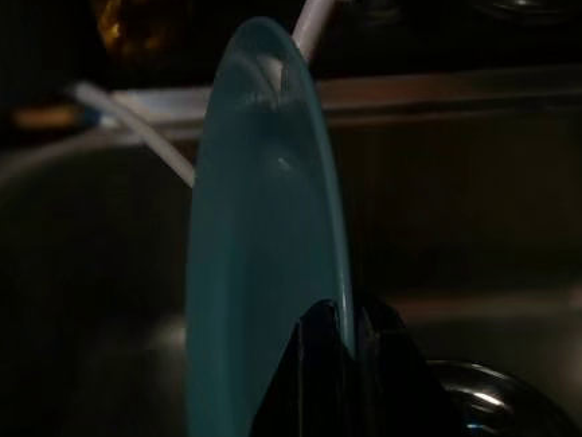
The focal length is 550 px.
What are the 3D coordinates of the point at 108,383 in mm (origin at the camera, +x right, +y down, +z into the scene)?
(-134, 121, 397)

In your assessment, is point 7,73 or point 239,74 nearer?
point 239,74

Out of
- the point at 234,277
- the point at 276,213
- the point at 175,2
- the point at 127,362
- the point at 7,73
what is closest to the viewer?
the point at 276,213

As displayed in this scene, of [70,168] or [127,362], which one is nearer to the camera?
[70,168]

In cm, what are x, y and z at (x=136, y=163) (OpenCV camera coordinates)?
(-9.4, -3.3, 33.3)

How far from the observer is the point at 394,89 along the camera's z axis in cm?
32.9

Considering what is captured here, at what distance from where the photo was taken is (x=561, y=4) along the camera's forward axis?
1.175 feet

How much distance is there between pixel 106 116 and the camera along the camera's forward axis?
0.32 meters

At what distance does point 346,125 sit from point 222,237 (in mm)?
144

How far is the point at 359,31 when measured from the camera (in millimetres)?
336

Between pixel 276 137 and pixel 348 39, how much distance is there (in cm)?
18.6

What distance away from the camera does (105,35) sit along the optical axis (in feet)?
1.07

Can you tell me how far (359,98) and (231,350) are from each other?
0.601 feet

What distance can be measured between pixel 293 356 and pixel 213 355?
0.14 metres

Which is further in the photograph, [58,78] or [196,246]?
[58,78]

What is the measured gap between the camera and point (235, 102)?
7.57 inches

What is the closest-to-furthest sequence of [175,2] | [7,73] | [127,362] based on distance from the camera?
[7,73] → [175,2] → [127,362]

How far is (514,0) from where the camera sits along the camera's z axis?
356 millimetres

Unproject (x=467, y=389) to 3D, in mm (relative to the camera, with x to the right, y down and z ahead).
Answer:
(122, 119, 373)

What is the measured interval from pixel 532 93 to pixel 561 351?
21.5 cm

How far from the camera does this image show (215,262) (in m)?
0.22

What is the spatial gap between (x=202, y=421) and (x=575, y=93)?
28.6 centimetres

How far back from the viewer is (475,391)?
14.64 inches
